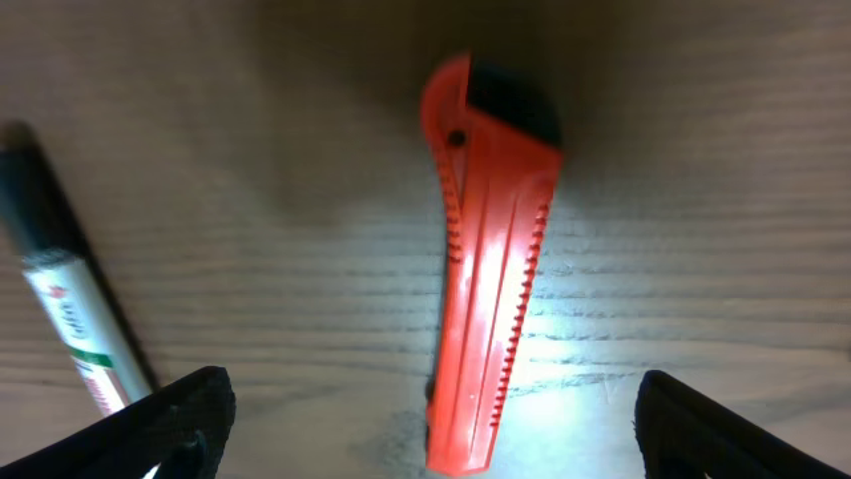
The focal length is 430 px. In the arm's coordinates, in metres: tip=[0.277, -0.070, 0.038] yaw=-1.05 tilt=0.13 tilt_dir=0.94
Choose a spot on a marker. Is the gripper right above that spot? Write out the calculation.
Marker: at (63, 274)
Where the gripper would land: (434, 288)
Gap right in the image ≈ -0.118 m
Gap up in the image ≈ 0.007 m
Image right, in the arm's axes = (cos(yaw), sin(yaw)) = (cos(-1.05), sin(-1.05)) = (0.498, -0.867)
Image up, in the arm's axes = (-sin(yaw), cos(yaw)) = (0.867, 0.498)
Move = gap right · image right + gap up · image up = -0.118 · (0.498, -0.867) + 0.007 · (0.867, 0.498) = (-0.053, 0.106) m
Goal = tip + move = (0.277, -0.070) + (-0.053, 0.106) = (0.224, 0.036) m
Length of the move = √((-0.053)² + 0.106²) = 0.119 m
Lined up (within 0.02 m)? 0.119 ≥ 0.02, so no
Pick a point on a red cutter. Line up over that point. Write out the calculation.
Red cutter: at (488, 117)
Where the gripper would land: (434, 288)
Gap right in the image ≈ 0.014 m
Gap up in the image ≈ 0.057 m
Image right, in the arm's axes = (cos(yaw), sin(yaw)) = (cos(-1.05), sin(-1.05)) = (0.498, -0.867)
Image up, in the arm's axes = (-sin(yaw), cos(yaw)) = (0.867, 0.498)
Move = gap right · image right + gap up · image up = 0.014 · (0.498, -0.867) + 0.057 · (0.867, 0.498) = (0.056, 0.016) m
Goal = tip + move = (0.277, -0.070) + (0.056, 0.016) = (0.333, -0.054) m
Length of the move = √(0.056² + 0.016²) = 0.058 m
Lined up already (within 0.02 m)? 0.058 ≥ 0.02, so no
